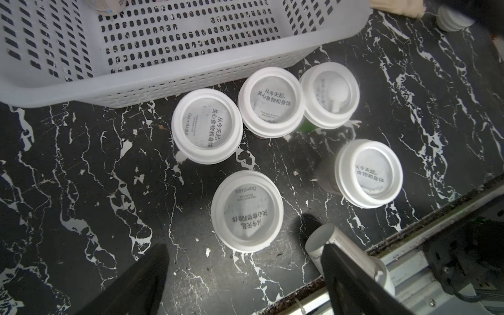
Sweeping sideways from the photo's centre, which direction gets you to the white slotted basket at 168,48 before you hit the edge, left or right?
left
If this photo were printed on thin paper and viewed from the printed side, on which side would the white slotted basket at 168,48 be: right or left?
left
